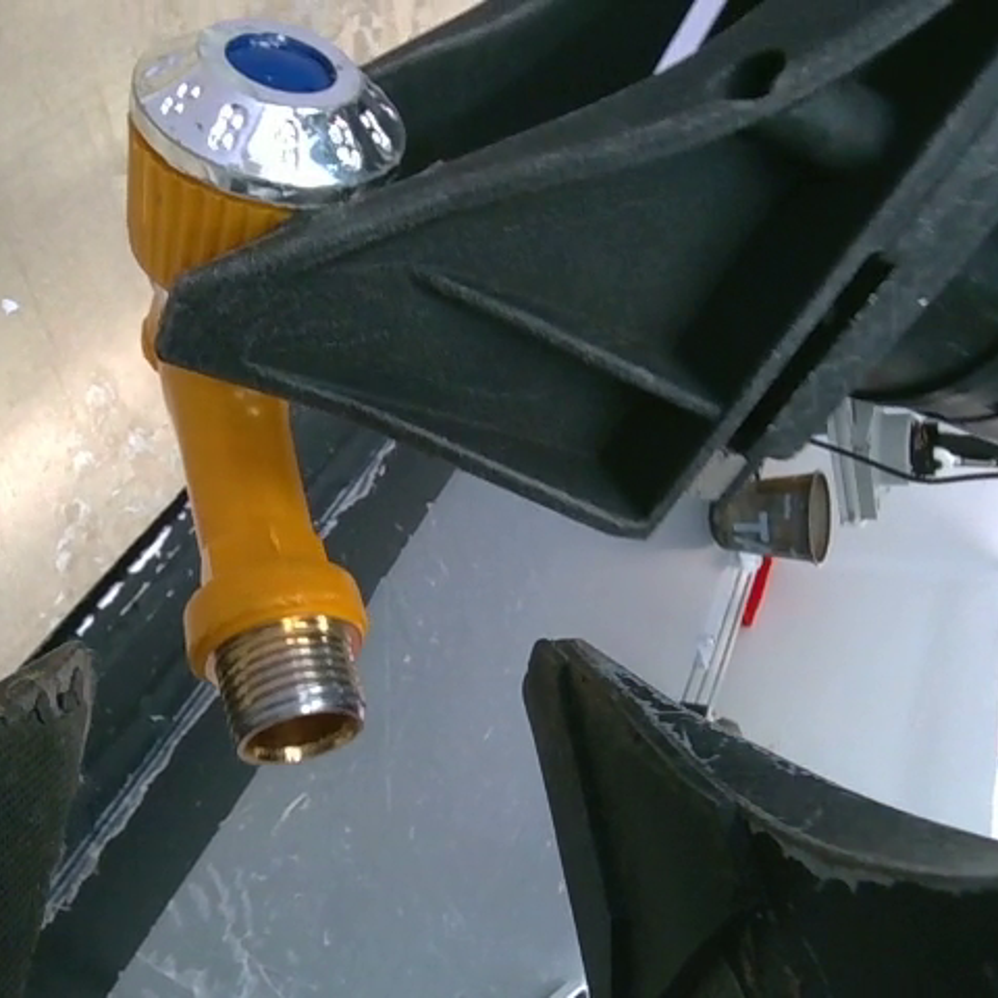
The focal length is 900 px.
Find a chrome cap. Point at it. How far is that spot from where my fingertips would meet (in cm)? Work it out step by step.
Where the fingertips would meet: pixel (328, 659), depth ~ 14.8 cm
Chrome cap: pixel (260, 113), depth ~ 11.4 cm
Forward = object depth - fingertip depth = 11.4 - 14.8 = -3.4 cm
Right of the fingertips ~ -0.7 cm
Down from the fingertips ~ -7.5 cm
Straight-line distance = sqrt(forward**2 + right**2 + down**2) = sqrt((-3.4)**2 + (-0.7)**2 + (-7.5)**2) = 8.3 cm
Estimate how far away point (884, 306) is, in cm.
12.6
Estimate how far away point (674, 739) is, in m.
0.100
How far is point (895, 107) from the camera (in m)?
0.110
